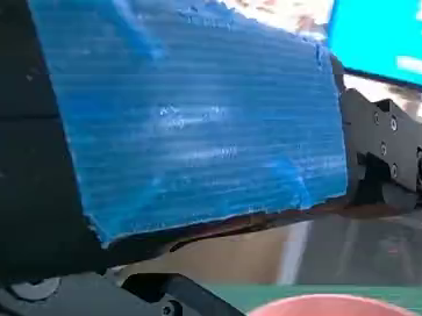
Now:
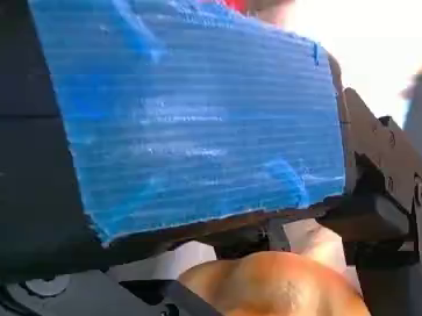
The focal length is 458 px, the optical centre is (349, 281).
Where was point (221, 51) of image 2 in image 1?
on the gripper
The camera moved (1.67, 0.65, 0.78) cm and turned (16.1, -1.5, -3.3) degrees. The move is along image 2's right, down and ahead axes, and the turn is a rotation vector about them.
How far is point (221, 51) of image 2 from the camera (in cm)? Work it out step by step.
In image 1: it moves with the camera, so can't triangulate
Estimated depth ≈ 6.2 cm
